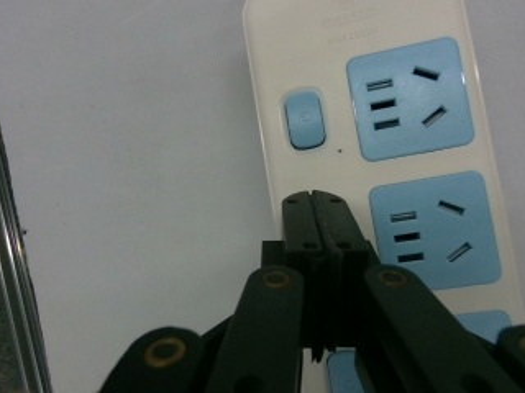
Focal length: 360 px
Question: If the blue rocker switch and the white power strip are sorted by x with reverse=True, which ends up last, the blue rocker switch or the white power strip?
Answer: the blue rocker switch

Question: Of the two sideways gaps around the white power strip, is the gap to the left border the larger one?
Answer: yes

